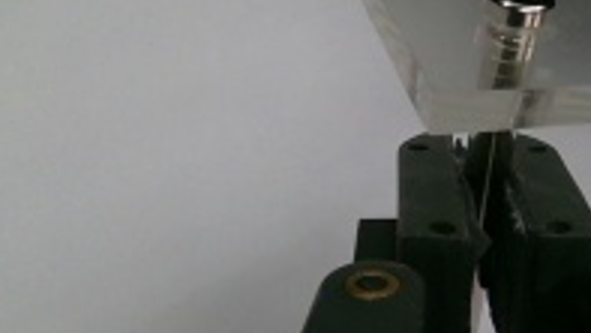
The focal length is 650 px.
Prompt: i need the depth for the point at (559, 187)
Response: 3.3 in

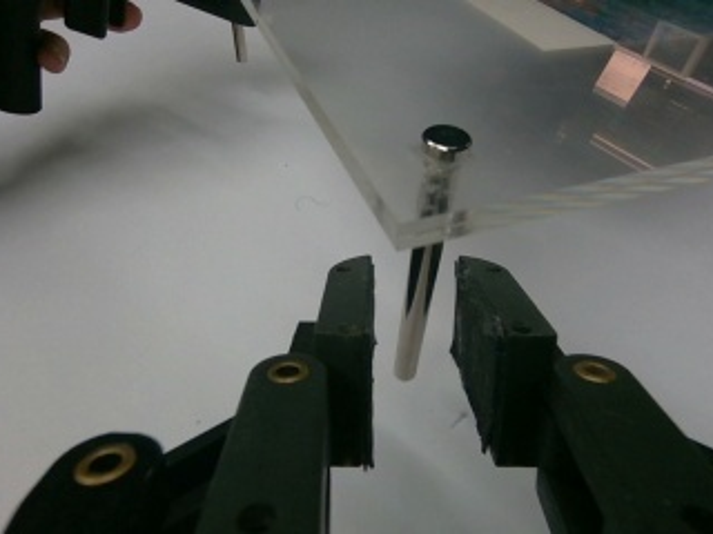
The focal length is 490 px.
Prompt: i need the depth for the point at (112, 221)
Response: 9.5 in

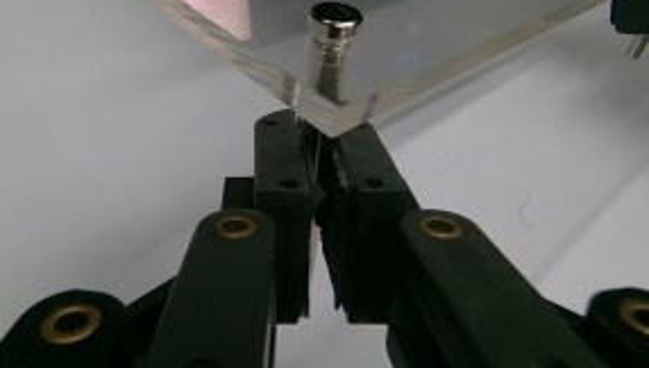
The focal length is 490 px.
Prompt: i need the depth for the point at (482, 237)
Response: 2.9 in

